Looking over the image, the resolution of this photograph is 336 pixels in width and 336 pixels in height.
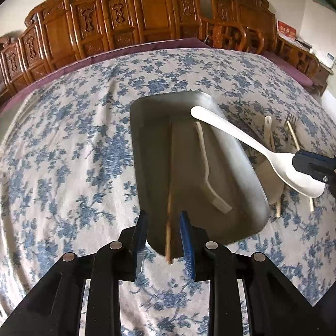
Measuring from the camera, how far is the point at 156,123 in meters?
0.252

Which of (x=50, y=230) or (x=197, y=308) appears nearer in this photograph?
(x=197, y=308)

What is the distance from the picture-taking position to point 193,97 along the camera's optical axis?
22.7 centimetres

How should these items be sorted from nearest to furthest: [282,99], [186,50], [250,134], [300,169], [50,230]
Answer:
[300,169] < [50,230] < [250,134] < [282,99] < [186,50]

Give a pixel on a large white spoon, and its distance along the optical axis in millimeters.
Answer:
(243, 136), 136 millimeters

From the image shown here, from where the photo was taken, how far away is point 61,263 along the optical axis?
0.055 m

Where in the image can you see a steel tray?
(154, 134)

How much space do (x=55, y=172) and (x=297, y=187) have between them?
329 millimetres

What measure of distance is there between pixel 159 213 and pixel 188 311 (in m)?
0.128

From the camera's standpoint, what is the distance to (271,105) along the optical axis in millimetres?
301

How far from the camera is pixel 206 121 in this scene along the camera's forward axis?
0.152m

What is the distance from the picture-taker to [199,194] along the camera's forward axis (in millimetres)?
197

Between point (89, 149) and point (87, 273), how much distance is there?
0.216m

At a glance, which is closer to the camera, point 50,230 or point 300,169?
point 300,169

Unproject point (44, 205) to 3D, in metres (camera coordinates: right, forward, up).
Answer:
(-0.193, 0.189, -0.055)

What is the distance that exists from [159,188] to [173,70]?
0.331 m

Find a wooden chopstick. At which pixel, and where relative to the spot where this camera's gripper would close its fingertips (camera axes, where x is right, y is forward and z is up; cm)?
[169,204], offset (0.5, 6.1, -0.2)

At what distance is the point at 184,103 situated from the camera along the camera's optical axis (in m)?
0.235

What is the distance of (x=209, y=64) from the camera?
1.317 ft

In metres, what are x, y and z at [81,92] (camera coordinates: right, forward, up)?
(-0.225, 0.339, 0.201)
